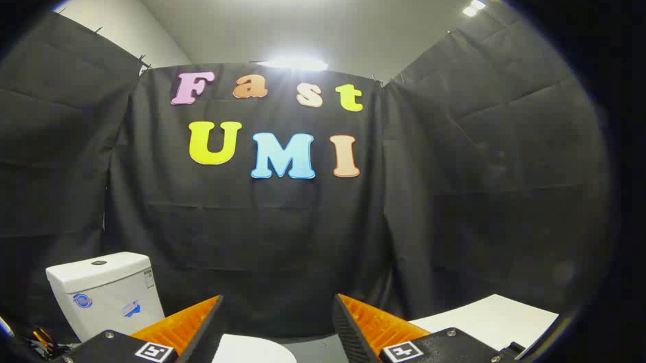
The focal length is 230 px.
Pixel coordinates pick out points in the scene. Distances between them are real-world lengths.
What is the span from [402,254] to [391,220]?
0.22 m

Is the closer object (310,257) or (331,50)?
(310,257)

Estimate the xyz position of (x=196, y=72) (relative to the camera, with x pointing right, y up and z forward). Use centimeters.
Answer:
(-88.3, 97.8, 130.7)

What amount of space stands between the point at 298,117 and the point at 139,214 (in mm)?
1156

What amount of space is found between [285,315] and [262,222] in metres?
0.61

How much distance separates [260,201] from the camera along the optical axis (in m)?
1.14

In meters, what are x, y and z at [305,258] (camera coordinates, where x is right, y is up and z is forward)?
(-0.085, -0.461, 1.110)

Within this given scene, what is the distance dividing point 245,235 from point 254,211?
0.15 meters

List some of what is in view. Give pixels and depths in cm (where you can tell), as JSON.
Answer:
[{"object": "white tank", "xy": [105, 291], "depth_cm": 26.9}, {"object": "white flat board", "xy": [493, 322]}]

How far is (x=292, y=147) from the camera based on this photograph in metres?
1.29

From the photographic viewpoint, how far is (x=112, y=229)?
80.6 cm

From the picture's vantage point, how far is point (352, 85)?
1599 millimetres

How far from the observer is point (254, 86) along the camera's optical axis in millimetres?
1384

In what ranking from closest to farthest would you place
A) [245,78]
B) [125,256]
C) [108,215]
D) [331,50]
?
[125,256]
[108,215]
[245,78]
[331,50]

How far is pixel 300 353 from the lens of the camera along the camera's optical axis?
0.77 metres

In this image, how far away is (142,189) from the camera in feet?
3.10

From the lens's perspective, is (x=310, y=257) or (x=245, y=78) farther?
(x=245, y=78)

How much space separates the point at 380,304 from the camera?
0.99m
